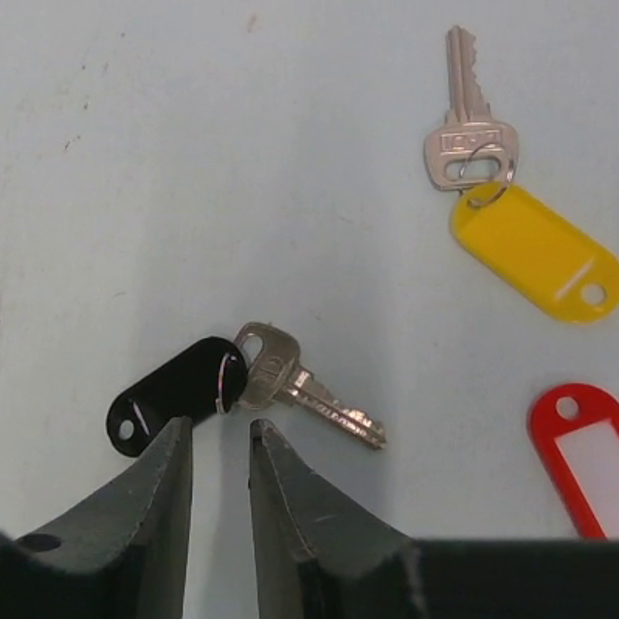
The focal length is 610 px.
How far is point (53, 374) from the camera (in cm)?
20.0
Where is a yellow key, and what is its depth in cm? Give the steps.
Pixel: (515, 235)
Endpoints: (462, 195), (613, 309)
Size in the image = √((613 - 462)² + (309 - 195)²) = 189 px
Real size ≈ 5.0 cm
Distance from the camera = focal length · real size / size in the image = 610 · 5.0 / 189 = 16.1 cm
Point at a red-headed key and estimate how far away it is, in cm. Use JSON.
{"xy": [615, 494], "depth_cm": 14.5}
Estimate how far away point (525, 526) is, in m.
0.152
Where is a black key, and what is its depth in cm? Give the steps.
Pixel: (208, 371)
Endpoints: (112, 443), (244, 355)
Size in the image = √((244 - 112)² + (443 - 355)²) = 159 px
Real size ≈ 4.9 cm
Distance from the camera = focal length · real size / size in the image = 610 · 4.9 / 159 = 18.8 cm
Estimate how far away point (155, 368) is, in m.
0.190
